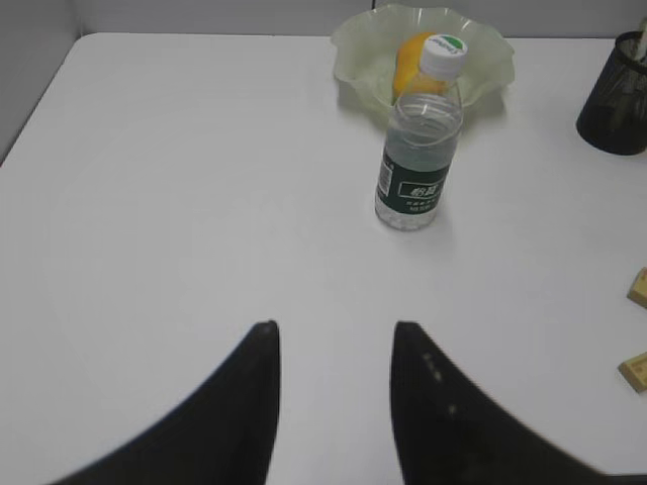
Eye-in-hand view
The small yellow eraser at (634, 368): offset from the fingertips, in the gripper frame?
22.0 cm right, 15.1 cm down and 20.3 cm forward.

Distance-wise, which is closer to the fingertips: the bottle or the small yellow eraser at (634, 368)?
The bottle.

